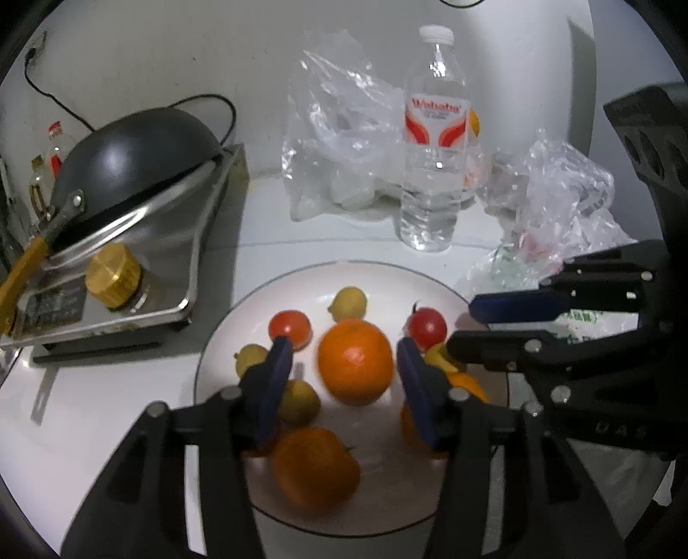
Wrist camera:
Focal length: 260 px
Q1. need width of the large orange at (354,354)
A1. 3.7 centimeters

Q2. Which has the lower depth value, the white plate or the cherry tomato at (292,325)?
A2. the white plate

